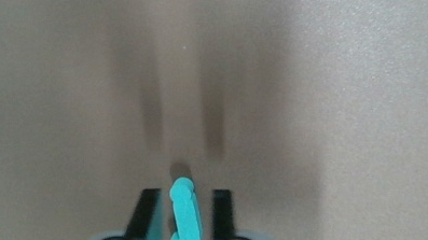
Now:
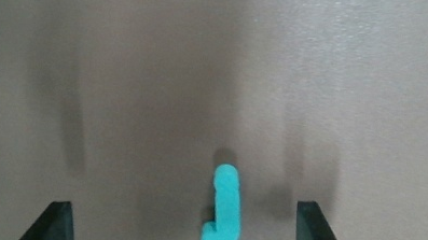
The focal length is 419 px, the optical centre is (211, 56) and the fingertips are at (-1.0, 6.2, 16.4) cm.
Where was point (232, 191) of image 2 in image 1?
[187, 200]
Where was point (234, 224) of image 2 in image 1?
[194, 230]
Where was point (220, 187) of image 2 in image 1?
[177, 199]
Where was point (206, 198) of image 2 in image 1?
[169, 210]
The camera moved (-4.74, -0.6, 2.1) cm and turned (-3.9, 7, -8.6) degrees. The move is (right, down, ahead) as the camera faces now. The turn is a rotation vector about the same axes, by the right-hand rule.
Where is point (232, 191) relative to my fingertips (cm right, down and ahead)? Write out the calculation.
Match in image 1: (187, 200)
Lens distortion: small
Without the rotation = (187, 200) rotated by (3.9, -7, 8.6) degrees = (117, 162)
Disparity in x = 117 - 232 = -115 px
Pixels from centre = 117 - 211 = -94 px
Depth = (focal length * move right - pixels from centre * move ahead) / disparity = (419 * (-4.74) - (-94) * 2.1) / (-115) = (-1986.06 - (-197.4)) / (-115) = -1788.66 / (-115) = 15.6 cm
Right of the camera = (x - centre x) * depth / focal length = (232 - 211) * 15.6 / 419 = 0.8 cm
Down from the camera = (y - centre y) * depth / focal length = (191 - 56) * 15.6 / 419 = 5.0 cm
From the fingertips = (right, down, depth) - fingertips = (0.8, 5.0, 15.6) - (-1.0, 6.2, 16.4) = (1.8, -1.2, -0.8) cm
Between the fingers? maybe
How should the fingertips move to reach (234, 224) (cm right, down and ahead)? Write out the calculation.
Match in image 1: (194, 230)
Lens distortion: small
Without the rotation = (194, 230) rotated by (3.9, -7, 8.6) degrees = (120, 192)
Disparity in x = 120 - 234 = -114 px
Pixels from centre = 120 - 211 = -91 px
Depth = (focal length * move right - pixels from centre * move ahead) / disparity = (419 * (-4.74) - (-91) * 2.1) / (-114) = (-1986.06 - (-191.1)) / (-114) = -1794.96 / (-114) = 15.7 cm
Right of the camera = (x - centre x) * depth / focal length = (234 - 211) * 15.7 / 419 = 0.9 cm
Down from the camera = (y - centre y) * depth / focal length = (224 - 56) * 15.7 / 419 = 6.3 cm
From the fingertips = (right, down, depth) - fingertips = (0.9, 6.3, 15.7) - (-1.0, 6.2, 16.4) = (1.9, 0.1, -0.7) cm
Between the fingers? yes
